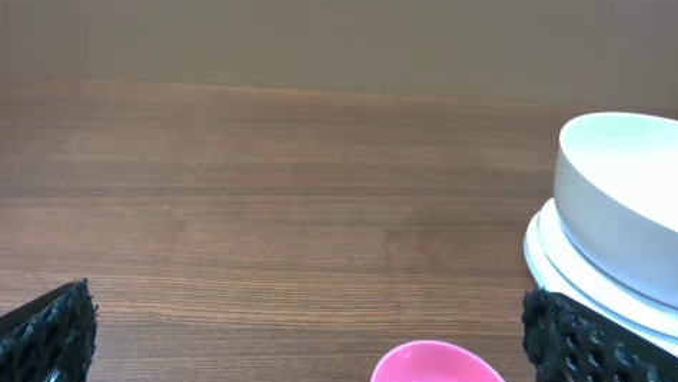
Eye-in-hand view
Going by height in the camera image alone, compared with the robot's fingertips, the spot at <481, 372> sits lower.
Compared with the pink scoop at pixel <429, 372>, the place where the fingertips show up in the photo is higher.
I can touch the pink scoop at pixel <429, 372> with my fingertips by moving 6.0 cm to the right, 15.1 cm down and 10.3 cm forward.
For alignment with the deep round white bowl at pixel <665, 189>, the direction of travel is right.
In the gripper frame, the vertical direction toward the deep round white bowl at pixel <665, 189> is down.
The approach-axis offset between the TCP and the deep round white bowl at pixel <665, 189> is 23.4 cm.
